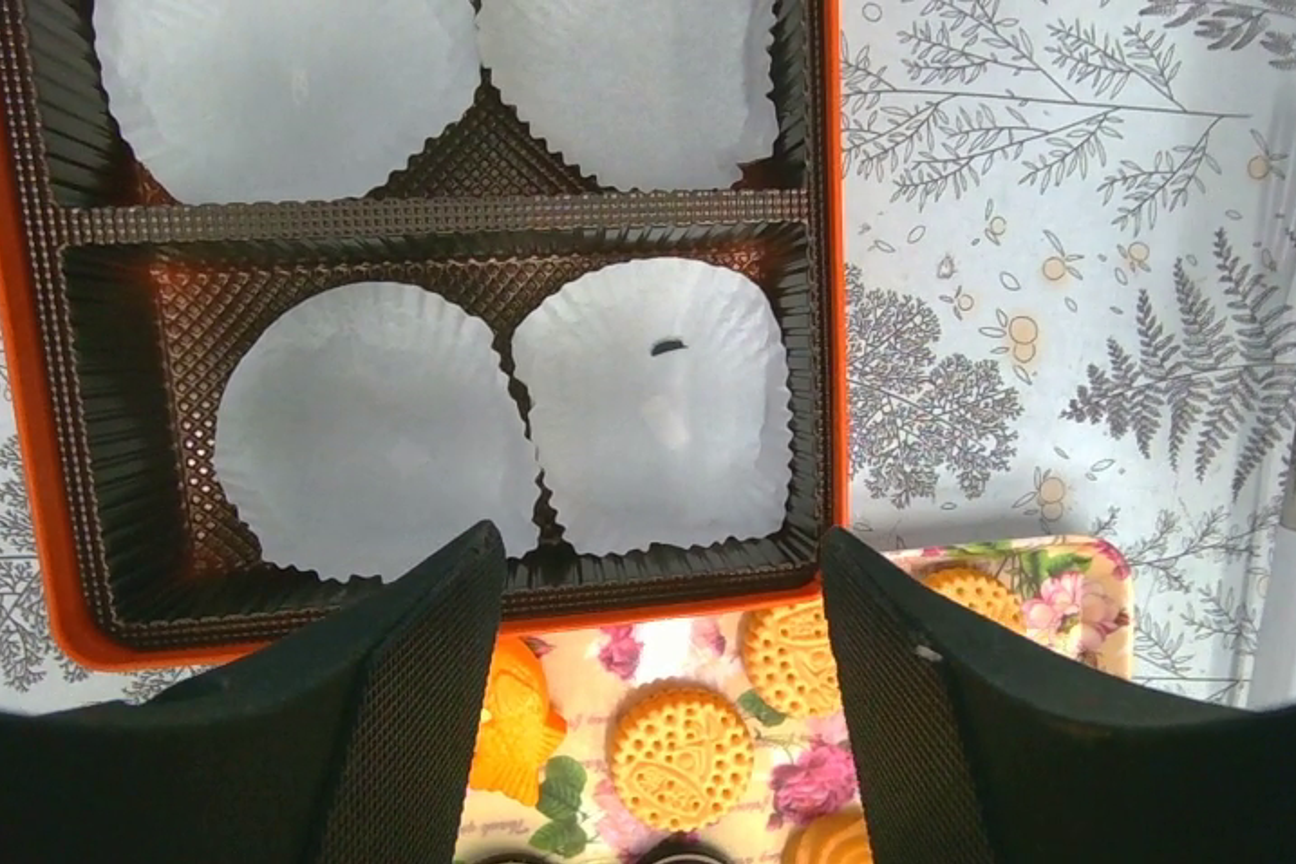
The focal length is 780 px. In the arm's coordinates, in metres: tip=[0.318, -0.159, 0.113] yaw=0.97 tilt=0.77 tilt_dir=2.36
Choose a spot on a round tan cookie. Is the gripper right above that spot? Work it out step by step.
Round tan cookie: pixel (680, 741)
Where the gripper would land: (620, 472)
Gap right in the picture ≈ 0.020 m
Gap up in the picture ≈ -0.092 m
Picture right, in the arm's axes = (cos(yaw), sin(yaw)) = (cos(0.97), sin(0.97)) = (0.565, 0.825)
Picture up, in the arm's axes = (-sin(yaw), cos(yaw)) = (-0.825, 0.565)
Move = gap right × picture right + gap up × picture up = 0.020 × (0.565, 0.825) + (-0.092) × (-0.825, 0.565) = (0.087, -0.035) m
Target = tip + move = (0.318, -0.159) + (0.087, -0.035) = (0.405, -0.194) m
Length of the move = √(0.087² + (-0.035)²) = 0.094 m
Lined up (within 0.02 m)? 0.094 ≥ 0.02, so no
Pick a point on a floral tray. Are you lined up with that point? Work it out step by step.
Floral tray: pixel (1063, 573)
Where the gripper would land: (620, 472)
Gap right in the picture ≈ 0.166 m
Gap up in the picture ≈ -0.045 m
Picture right, in the arm's axes = (cos(yaw), sin(yaw)) = (cos(0.97), sin(0.97)) = (0.565, 0.825)
Picture up, in the arm's axes = (-sin(yaw), cos(yaw)) = (-0.825, 0.565)
Move = gap right × picture right + gap up × picture up = 0.166 × (0.565, 0.825) + (-0.045) × (-0.825, 0.565) = (0.131, 0.112) m
Target = tip + move = (0.318, -0.159) + (0.131, 0.112) = (0.449, -0.047) m
Length of the move = √(0.131² + 0.112²) = 0.172 m
Lined up (within 0.02 m)? 0.172 ≥ 0.02, so no
